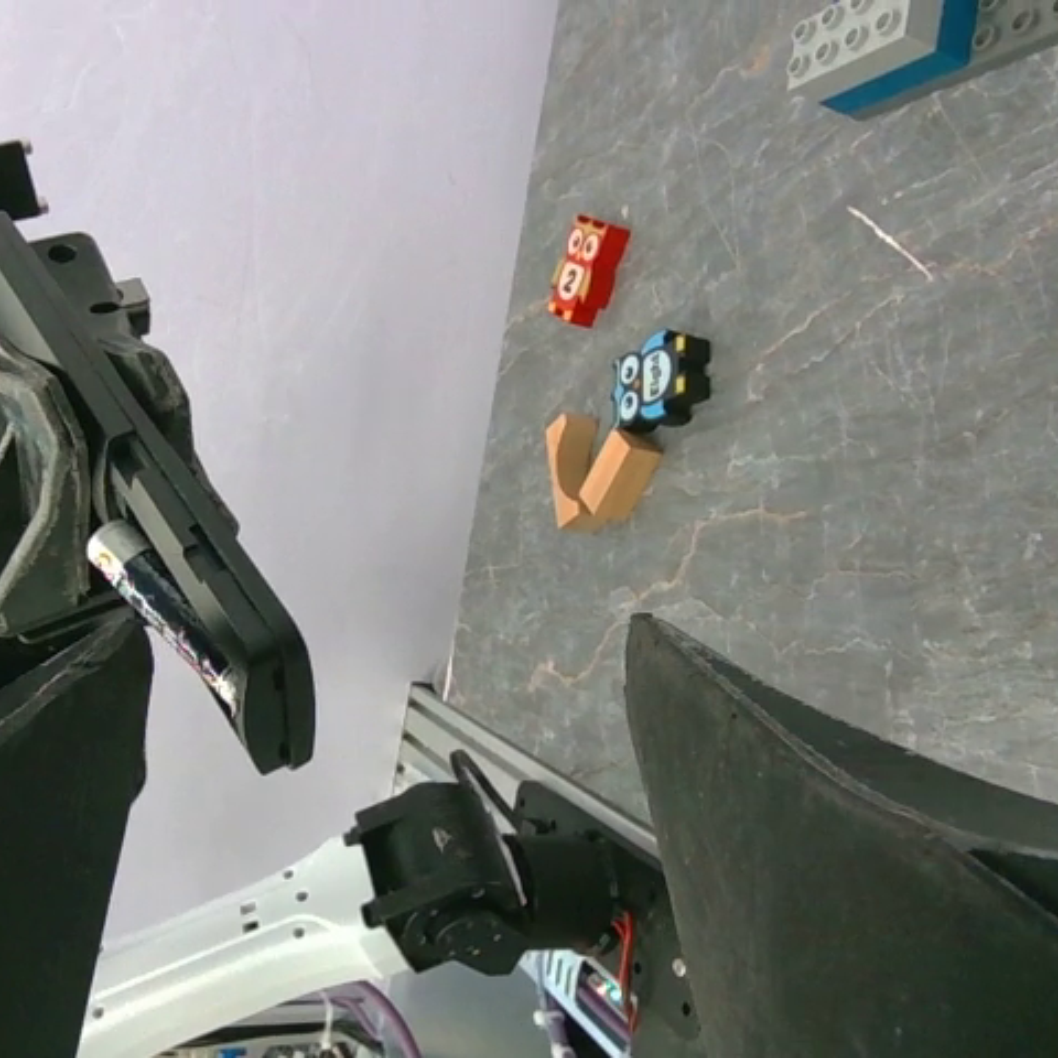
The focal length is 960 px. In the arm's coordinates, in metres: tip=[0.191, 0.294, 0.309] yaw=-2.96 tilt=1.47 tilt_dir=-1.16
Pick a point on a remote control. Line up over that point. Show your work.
Remote control: pixel (261, 673)
Spot straight below the gripper: (385, 641)
Error right in the picture ≈ -0.001 m
Error up in the picture ≈ -0.007 m
Picture right, in the arm's axes = (cos(yaw), sin(yaw)) = (cos(-2.96), sin(-2.96)) = (-0.984, -0.181)
Picture up, in the arm's axes = (-sin(yaw), cos(yaw)) = (0.181, -0.984)
Move = error right × picture right + error up × picture up = -0.001 × (-0.984, -0.181) + (-0.007) × (0.181, -0.984) = (0.000, 0.007) m
Target = tip + move = (0.191, 0.294) + (0.000, 0.007) = (0.191, 0.301) m
Length of the move = √(0.000² + 0.007²) = 0.007 m
Already lined up (within 0.02 m)? 0.007 < 0.02, so yes
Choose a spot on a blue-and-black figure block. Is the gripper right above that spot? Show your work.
Blue-and-black figure block: pixel (657, 375)
Spot straight below the gripper: (385, 641)
Error right in the picture ≈ -0.231 m (as if seen from straight overhead; perspective puts the point's pixel right of the landing spot)
Error up in the picture ≈ 0.264 m
Picture right, in the arm's axes = (cos(yaw), sin(yaw)) = (cos(-2.96), sin(-2.96)) = (-0.984, -0.181)
Picture up, in the arm's axes = (-sin(yaw), cos(yaw)) = (0.181, -0.984)
Move = error right × picture right + error up × picture up = -0.231 × (-0.984, -0.181) + 0.264 × (0.181, -0.984) = (0.275, -0.218) m
Target = tip + move = (0.191, 0.294) + (0.275, -0.218) = (0.466, 0.076) m
Length of the move = √(0.275² + (-0.218)²) = 0.351 m
Lined up (within 0.02 m)? 0.351 ≥ 0.02, so no
